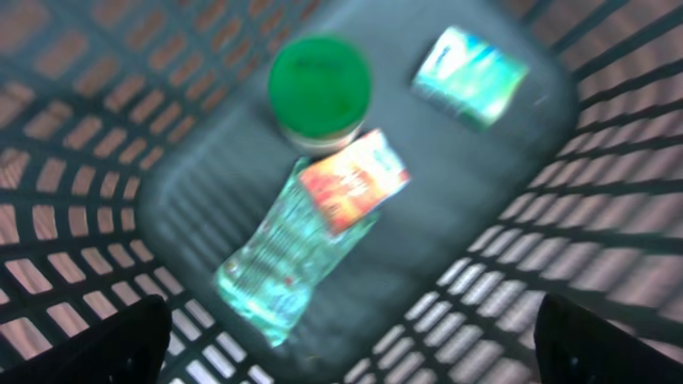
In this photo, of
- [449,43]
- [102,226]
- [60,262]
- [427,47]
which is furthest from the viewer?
[427,47]

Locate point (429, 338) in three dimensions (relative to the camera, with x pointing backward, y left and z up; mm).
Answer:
(-228, -57, -96)

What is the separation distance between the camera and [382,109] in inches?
12.08

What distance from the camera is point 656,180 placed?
17.8cm

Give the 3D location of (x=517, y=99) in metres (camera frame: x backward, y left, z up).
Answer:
(-0.306, -0.155, 0.083)

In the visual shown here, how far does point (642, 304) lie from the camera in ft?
0.44

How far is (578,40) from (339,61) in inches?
7.78

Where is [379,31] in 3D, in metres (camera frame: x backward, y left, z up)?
(-0.312, -0.033, 0.146)

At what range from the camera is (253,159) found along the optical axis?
303 mm

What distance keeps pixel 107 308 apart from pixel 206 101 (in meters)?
0.16

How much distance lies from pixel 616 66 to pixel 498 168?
11.0cm

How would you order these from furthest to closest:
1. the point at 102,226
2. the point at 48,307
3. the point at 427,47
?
the point at 427,47, the point at 102,226, the point at 48,307

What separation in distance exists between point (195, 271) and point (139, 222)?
0.06 metres

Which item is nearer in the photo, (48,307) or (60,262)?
(48,307)

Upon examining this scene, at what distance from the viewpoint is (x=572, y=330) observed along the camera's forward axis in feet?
0.25

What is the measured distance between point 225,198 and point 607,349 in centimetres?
28.0

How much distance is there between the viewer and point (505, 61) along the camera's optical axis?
285mm

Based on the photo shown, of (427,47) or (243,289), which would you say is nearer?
(243,289)

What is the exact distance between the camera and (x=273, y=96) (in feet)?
0.75

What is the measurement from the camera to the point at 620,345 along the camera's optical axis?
0.07 m

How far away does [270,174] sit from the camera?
0.30 metres

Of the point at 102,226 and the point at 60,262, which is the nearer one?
the point at 60,262

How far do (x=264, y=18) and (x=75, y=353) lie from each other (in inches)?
9.80
